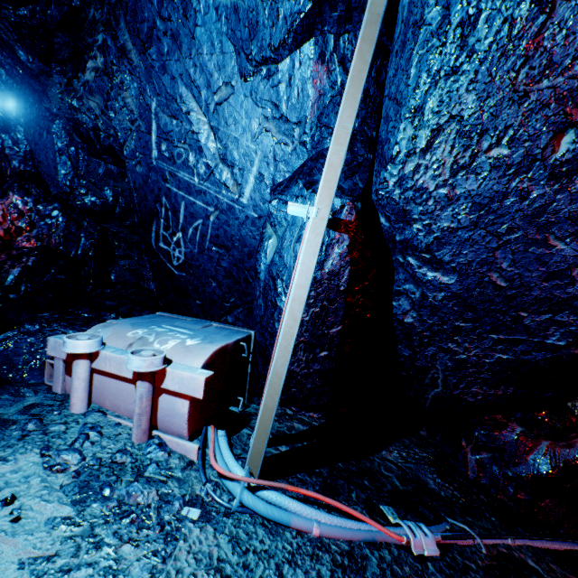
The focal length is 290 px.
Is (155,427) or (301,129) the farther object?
(301,129)

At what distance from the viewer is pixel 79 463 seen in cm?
184

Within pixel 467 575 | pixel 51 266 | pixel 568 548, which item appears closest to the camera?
pixel 467 575

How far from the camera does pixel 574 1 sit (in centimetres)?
104

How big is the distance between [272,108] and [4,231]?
5.60 m

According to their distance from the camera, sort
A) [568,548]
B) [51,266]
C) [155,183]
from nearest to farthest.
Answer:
[568,548] < [155,183] < [51,266]

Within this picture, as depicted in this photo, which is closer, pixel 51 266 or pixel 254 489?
pixel 254 489

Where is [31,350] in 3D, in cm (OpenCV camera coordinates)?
(-271, 65, 303)

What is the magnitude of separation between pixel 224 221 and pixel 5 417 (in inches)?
98.0

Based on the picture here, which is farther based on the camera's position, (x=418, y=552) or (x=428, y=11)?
(x=418, y=552)

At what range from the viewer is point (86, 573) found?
4.09ft

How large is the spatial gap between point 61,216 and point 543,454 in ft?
23.7

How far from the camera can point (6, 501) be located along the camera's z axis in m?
1.47

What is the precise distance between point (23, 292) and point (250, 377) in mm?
3638

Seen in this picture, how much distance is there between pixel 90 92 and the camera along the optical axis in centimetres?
325

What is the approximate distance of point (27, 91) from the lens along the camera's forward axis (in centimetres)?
509

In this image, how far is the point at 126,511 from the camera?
5.22 feet

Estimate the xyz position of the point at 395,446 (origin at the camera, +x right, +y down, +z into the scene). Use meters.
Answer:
(1.14, 1.69, 3.10)

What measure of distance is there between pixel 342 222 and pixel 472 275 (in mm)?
1046

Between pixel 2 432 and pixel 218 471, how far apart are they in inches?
58.8

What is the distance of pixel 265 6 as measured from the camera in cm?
209

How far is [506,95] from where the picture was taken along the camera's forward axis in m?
1.28

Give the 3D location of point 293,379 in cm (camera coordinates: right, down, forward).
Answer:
(5, 96, 307)
